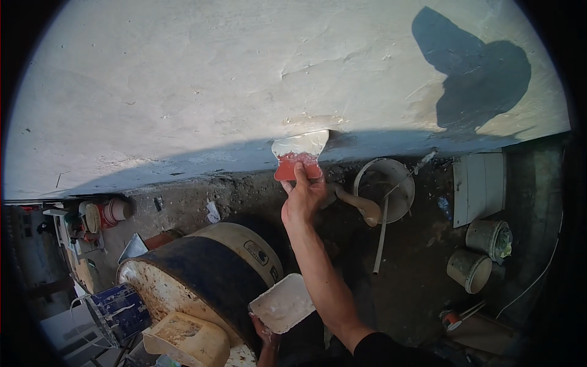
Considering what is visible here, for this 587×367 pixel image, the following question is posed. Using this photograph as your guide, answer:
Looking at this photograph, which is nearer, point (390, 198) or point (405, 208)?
point (405, 208)

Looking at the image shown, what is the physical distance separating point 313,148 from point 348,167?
87.9 cm

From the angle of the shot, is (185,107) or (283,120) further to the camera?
(283,120)

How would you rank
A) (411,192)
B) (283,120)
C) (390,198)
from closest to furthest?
(283,120) → (411,192) → (390,198)

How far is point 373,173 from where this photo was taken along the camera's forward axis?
1135 mm

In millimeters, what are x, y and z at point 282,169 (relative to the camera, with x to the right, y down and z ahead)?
(-18, -29, 370)

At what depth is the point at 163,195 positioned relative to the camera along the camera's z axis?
1312mm

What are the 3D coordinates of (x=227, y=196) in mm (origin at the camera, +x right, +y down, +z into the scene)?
(-442, 89, 1247)

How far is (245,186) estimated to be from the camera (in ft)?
4.062

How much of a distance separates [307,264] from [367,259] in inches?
37.64

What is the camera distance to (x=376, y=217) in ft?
1.360

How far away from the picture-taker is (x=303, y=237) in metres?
0.311

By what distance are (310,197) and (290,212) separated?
0.142 feet

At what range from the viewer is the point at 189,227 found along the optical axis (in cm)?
129.3

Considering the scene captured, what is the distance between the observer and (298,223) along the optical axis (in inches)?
12.26

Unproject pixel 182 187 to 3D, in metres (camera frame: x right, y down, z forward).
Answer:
(-0.797, 0.022, 1.202)

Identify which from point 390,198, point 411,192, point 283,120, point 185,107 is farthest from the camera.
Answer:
point 390,198

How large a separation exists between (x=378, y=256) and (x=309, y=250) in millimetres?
438

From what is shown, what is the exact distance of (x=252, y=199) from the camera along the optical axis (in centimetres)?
124.7

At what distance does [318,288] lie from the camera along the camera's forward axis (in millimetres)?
310

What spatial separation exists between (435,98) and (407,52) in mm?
147

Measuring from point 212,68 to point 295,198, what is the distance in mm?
235
